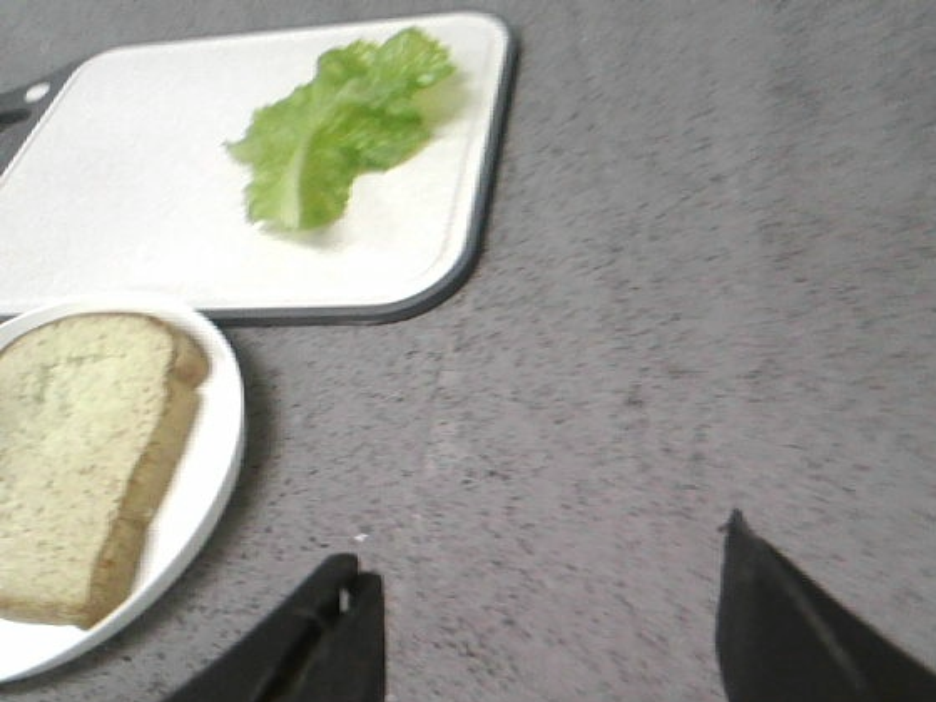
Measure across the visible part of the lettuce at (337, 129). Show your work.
True span ≈ 13.6 cm
Edges: (247, 206), (438, 44)
Apparent span = √((438 - 247)² + (206 - 44)²) = 250 px
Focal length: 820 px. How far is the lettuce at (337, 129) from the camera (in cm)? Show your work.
Distance from the camera = focal length × true span / apparent span = 820 × 13.6 / 250 = 44.6 cm
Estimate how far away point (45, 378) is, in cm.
36.7
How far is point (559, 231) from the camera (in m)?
0.396
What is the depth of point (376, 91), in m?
0.432
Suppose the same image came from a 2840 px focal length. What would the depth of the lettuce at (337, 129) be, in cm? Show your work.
Distance from the camera = focal length × true span / apparent span = 2840 × 13.6 / 250 = 154.5 cm
